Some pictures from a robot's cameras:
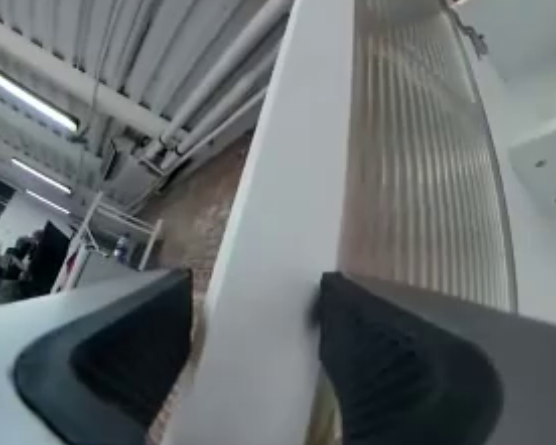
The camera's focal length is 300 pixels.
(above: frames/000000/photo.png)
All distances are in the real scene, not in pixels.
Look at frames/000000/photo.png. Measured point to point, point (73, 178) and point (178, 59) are 315 centimeters apart.
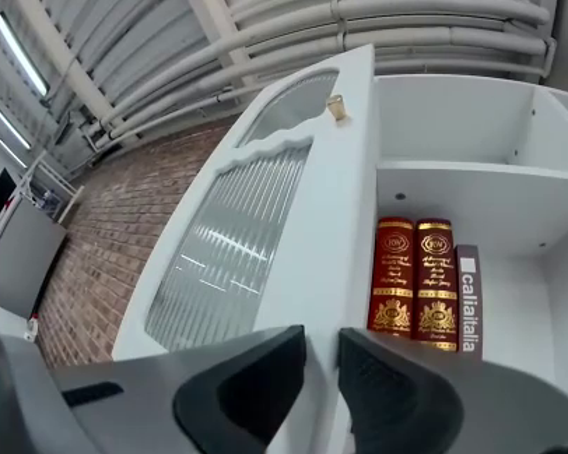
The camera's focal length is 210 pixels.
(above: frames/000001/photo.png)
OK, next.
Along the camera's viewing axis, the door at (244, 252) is 20 centimeters out.
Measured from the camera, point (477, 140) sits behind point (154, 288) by 14 centimeters.
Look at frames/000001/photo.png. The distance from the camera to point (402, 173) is 24 centimeters.
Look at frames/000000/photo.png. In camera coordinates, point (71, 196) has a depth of 408 centimeters.
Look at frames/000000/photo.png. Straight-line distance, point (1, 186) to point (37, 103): 239 centimeters.
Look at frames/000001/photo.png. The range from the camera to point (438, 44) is 57 centimeters.
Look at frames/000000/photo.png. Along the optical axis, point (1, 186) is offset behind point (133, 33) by 186 centimeters.
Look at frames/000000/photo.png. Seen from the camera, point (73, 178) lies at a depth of 401 centimeters.
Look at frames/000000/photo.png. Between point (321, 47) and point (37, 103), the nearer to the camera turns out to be point (321, 47).
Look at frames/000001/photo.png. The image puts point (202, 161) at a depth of 112 centimeters.
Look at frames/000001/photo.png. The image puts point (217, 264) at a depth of 21 centimeters.
